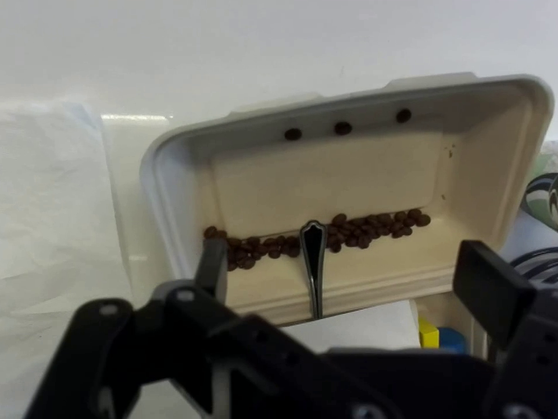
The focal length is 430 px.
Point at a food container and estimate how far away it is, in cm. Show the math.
Location: (247, 182)
Opposite edges: (162, 236), (530, 165)
Apparent size = √((530 − 162)² + (236 − 165)²) = 375 px
Real size ≈ 23.7 cm
Distance from the camera = focal length × real size / apparent size = 430 × 23.7 / 375 = 27.2 cm
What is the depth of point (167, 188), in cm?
24.9
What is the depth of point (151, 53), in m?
0.28
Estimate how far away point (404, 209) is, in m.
0.33
